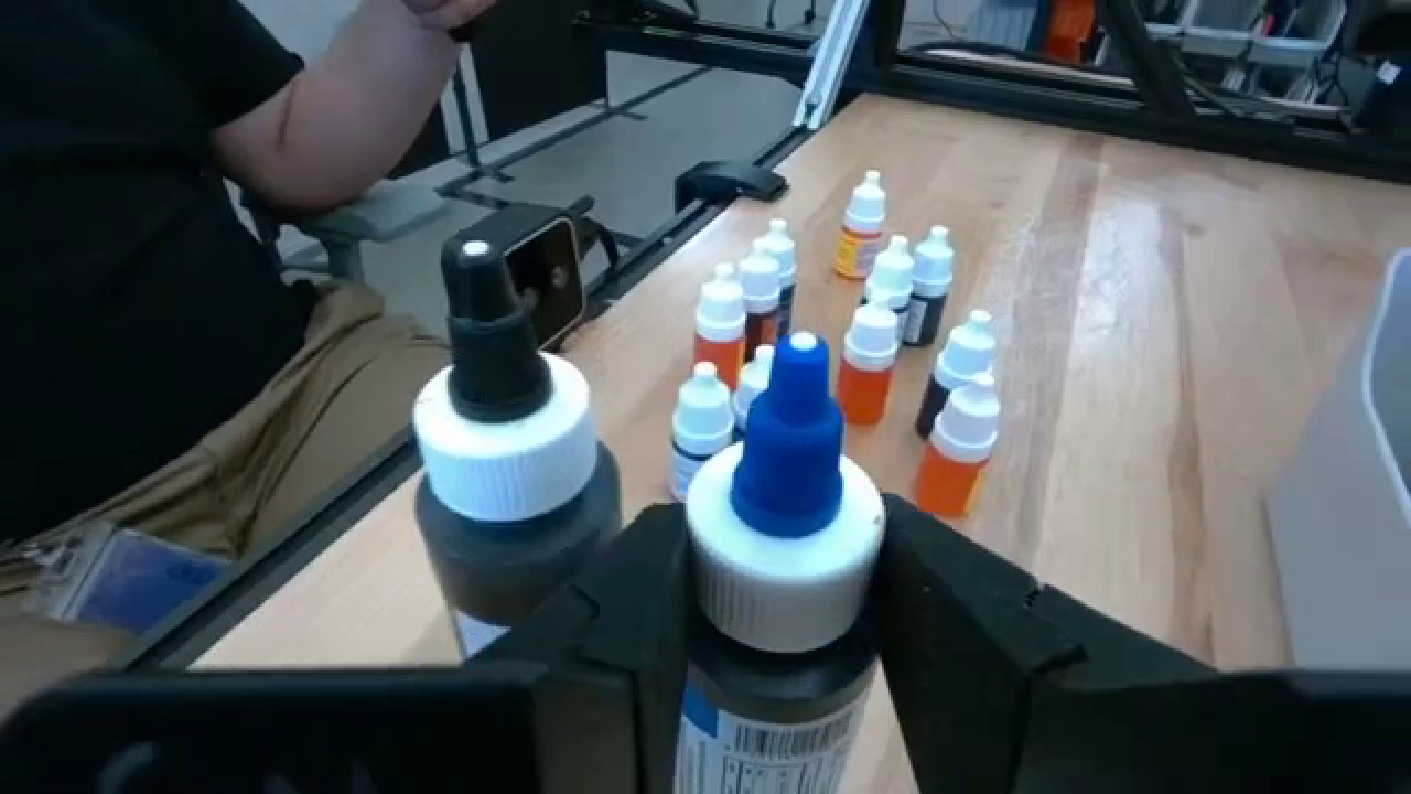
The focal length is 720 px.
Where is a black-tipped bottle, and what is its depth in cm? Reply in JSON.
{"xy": [503, 444], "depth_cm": 10.4}
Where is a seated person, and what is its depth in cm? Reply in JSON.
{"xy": [155, 265], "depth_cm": 45.5}
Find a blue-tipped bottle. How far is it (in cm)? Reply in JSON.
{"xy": [788, 497], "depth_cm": 8.7}
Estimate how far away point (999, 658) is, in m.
0.064
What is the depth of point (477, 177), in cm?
234.6
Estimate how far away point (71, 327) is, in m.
0.417
